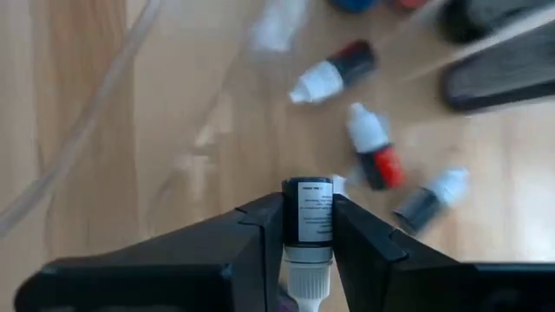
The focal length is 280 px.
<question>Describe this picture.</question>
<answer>A black gripper holds a small white-capped bottle with a dark label above a wooden surface where similar small bottles lie.</answer>
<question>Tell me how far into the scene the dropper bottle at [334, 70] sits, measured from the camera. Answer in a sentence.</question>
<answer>The dropper bottle at [334, 70] sits 15.1 centimetres from the camera.</answer>
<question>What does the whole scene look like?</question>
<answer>A black two-fingered gripper holds a small bottle with a white cap over a light wooden surface. Three more small white-capped bottles lie nearby, some with red on their labels. Other blurry objects, including a black one, are at the upper right.</answer>
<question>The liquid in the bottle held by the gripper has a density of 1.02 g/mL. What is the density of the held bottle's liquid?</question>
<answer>Its density is 1.02 g/mL.</answer>
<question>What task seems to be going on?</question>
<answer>Picking up small bottles</answer>
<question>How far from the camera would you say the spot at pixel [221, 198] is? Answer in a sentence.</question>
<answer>From the look of it, the spot at pixel [221, 198] is 15.0 centimetres from the camera.</answer>
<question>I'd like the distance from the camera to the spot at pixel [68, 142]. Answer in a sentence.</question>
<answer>The z-distance from the camera to the spot at pixel [68, 142] is 13.5 centimetres.</answer>
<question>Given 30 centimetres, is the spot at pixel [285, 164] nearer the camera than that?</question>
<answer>Yes</answer>
